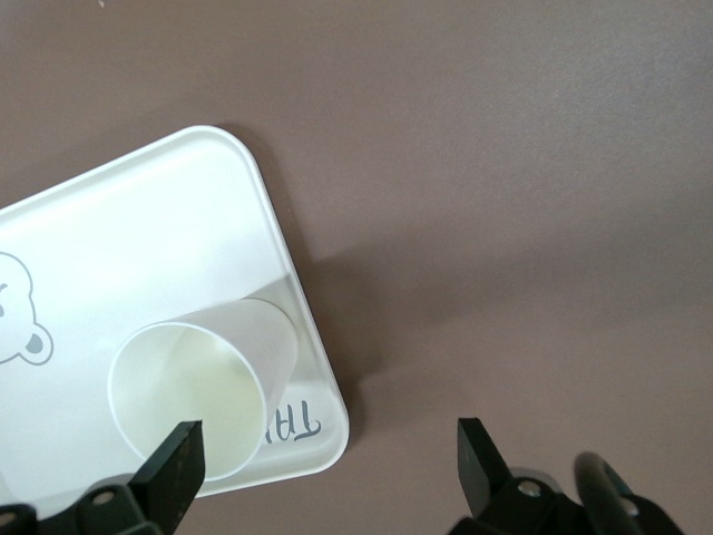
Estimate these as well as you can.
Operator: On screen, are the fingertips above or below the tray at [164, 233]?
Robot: below
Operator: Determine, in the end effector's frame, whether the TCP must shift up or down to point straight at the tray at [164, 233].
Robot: up
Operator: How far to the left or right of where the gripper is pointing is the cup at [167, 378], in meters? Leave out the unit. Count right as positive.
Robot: -0.091
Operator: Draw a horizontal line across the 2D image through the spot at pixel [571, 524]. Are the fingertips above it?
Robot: yes
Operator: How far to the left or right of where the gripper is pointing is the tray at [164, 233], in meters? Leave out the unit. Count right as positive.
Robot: -0.109
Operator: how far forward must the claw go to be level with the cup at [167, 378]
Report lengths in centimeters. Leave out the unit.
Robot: 6.6
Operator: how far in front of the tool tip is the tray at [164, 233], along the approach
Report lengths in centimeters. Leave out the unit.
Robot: 11.3
